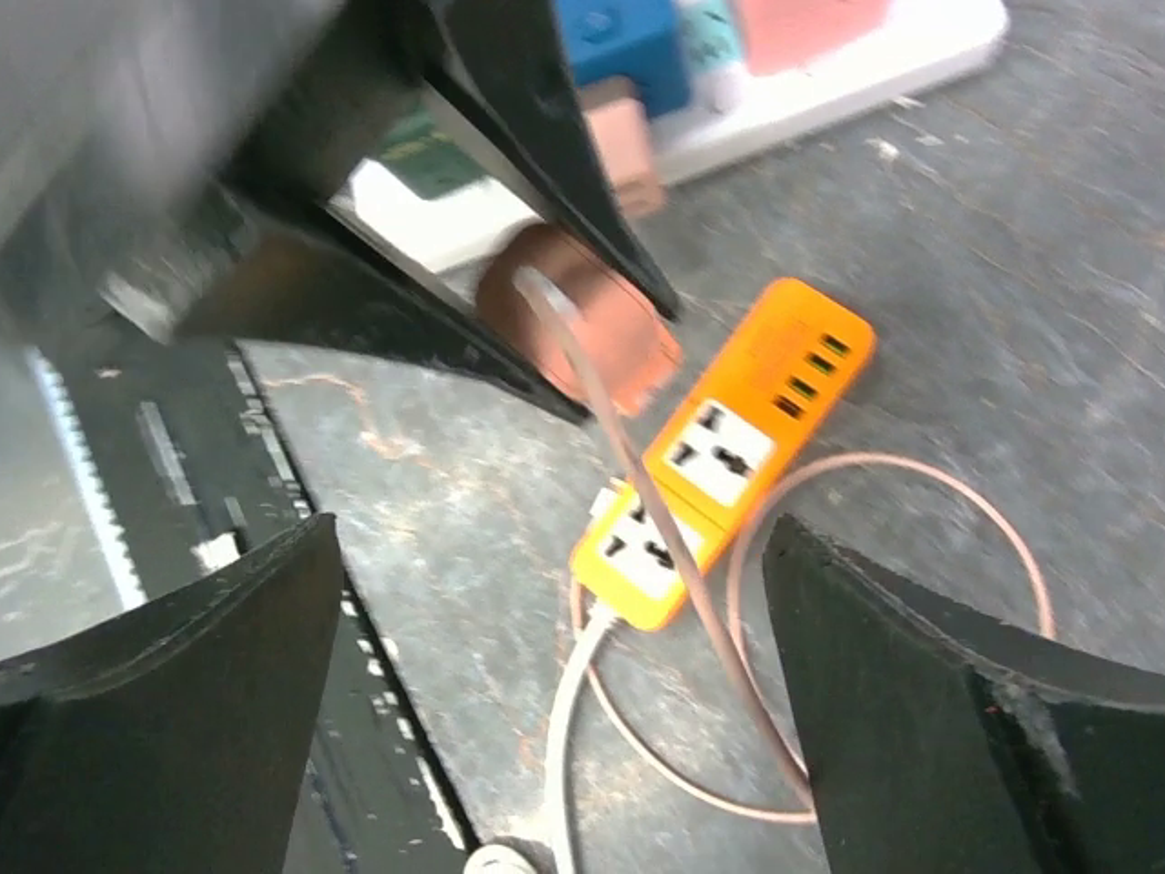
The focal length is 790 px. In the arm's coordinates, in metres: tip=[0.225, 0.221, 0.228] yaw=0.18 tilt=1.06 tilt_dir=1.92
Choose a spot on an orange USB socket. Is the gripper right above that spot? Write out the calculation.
Orange USB socket: pixel (794, 355)
Going straight down, the gripper lands at: (688, 544)
Offset right in the picture ≈ 0.046 m
Offset up in the picture ≈ 0.077 m
Picture right, in the arm's axes = (cos(yaw), sin(yaw)) = (cos(0.18), sin(0.18)) = (0.984, 0.179)
Picture up, in the arm's axes = (-sin(yaw), cos(yaw)) = (-0.179, 0.984)
Move = offset right × picture right + offset up × picture up = 0.046 × (0.984, 0.179) + 0.077 × (-0.179, 0.984) = (0.031, 0.084) m
Goal = tip + move = (0.225, 0.221) + (0.031, 0.084) = (0.256, 0.305) m
Distance to move = √(0.031² + 0.084²) = 0.090 m
Lined up (within 0.02 m)? 0.090 ≥ 0.02, so no
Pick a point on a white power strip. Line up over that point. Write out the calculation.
White power strip: pixel (938, 37)
Going straight down, the gripper lands at: (688, 544)
Offset right in the picture ≈ 0.108 m
Offset up in the picture ≈ 0.210 m
Picture right, in the arm's axes = (cos(yaw), sin(yaw)) = (cos(0.18), sin(0.18)) = (0.984, 0.179)
Picture up, in the arm's axes = (-sin(yaw), cos(yaw)) = (-0.179, 0.984)
Move = offset right × picture right + offset up × picture up = 0.108 × (0.984, 0.179) + 0.210 × (-0.179, 0.984) = (0.069, 0.226) m
Goal = tip + move = (0.225, 0.221) + (0.069, 0.226) = (0.294, 0.447) m
Distance to move = √(0.069² + 0.226²) = 0.236 m
Lined up before moving (within 0.02 m)? 0.236 ≥ 0.02, so no
